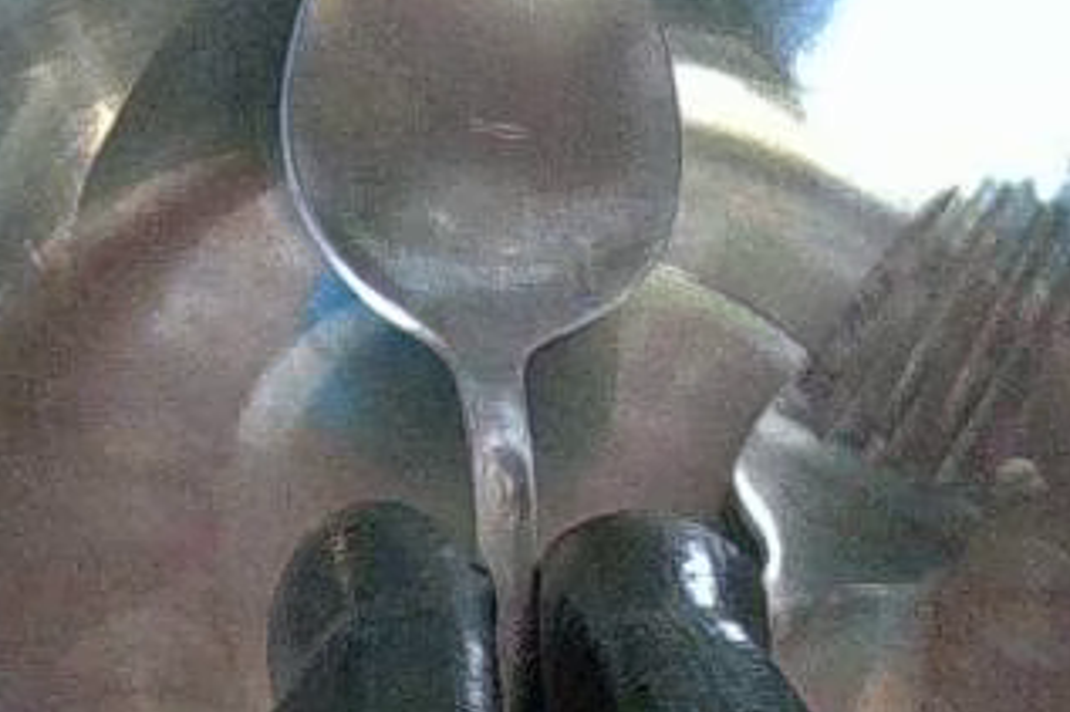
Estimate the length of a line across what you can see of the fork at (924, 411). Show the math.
Actual span ~ 2.1 cm
Endpoints: (822, 345), (983, 450)
Span in the image = sqrt((983 - 822)**2 + (450 - 345)**2) = 192 px
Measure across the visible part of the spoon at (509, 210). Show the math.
Actual span ~ 3.8 cm
Endpoints: (352, 290), (680, 124)
Span in the image = sqrt((680 - 352)**2 + (290 - 124)**2) = 368 px
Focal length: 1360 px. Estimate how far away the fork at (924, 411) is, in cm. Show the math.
Distance = focal length * actual span / span in the image = 1360 * 2.1 / 192 = 14.9 cm
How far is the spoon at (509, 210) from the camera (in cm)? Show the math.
Distance = focal length * actual span / span in the image = 1360 * 3.8 / 368 = 14.0 cm
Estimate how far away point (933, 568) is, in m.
0.141
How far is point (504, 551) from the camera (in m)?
0.121
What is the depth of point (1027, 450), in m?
0.148
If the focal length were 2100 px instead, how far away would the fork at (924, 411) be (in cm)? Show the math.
Distance = focal length * actual span / span in the image = 2100 * 2.1 / 192 = 23.0 cm
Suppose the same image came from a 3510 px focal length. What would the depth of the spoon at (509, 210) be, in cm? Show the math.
Distance = focal length * actual span / span in the image = 3510 * 3.8 / 368 = 36.2 cm
